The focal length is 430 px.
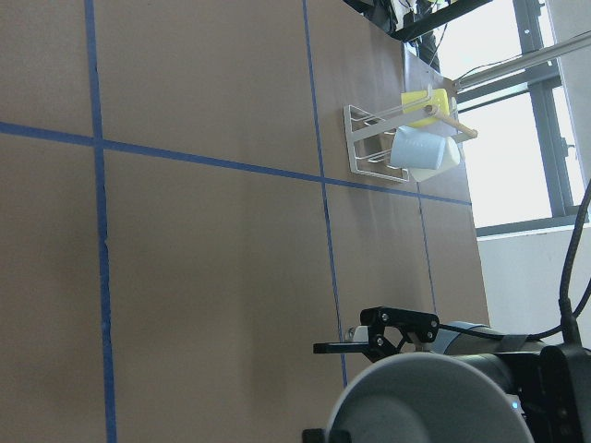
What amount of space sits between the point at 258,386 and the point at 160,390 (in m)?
0.147

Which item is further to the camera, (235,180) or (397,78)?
(397,78)

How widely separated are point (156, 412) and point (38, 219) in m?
0.226

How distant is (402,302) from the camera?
90.5cm

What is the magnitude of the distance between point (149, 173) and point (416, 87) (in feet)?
2.919

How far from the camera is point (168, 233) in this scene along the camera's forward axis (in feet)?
1.605

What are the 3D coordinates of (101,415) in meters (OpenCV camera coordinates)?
(-0.183, 0.181, 0.403)

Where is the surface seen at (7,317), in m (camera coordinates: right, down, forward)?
(-0.241, 0.078, 0.357)

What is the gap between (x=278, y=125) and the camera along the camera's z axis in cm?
67.3

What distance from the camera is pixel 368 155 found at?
88.0 centimetres

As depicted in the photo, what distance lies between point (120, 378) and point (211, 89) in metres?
0.370

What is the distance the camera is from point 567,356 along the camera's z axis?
0.296 meters

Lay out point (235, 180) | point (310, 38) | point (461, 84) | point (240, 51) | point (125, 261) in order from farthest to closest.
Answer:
point (461, 84) → point (310, 38) → point (240, 51) → point (235, 180) → point (125, 261)

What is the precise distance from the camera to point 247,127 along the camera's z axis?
2.022ft

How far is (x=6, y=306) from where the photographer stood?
358 millimetres

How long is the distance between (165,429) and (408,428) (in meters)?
0.281

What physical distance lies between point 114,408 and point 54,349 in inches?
3.30

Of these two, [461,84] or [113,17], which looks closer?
[113,17]

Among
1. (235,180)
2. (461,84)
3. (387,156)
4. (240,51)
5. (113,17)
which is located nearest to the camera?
(113,17)

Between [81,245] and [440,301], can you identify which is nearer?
[81,245]

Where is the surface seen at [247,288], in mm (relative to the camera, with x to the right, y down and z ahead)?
(-64, 86, 571)

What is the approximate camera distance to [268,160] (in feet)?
2.105

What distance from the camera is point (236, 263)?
563 millimetres
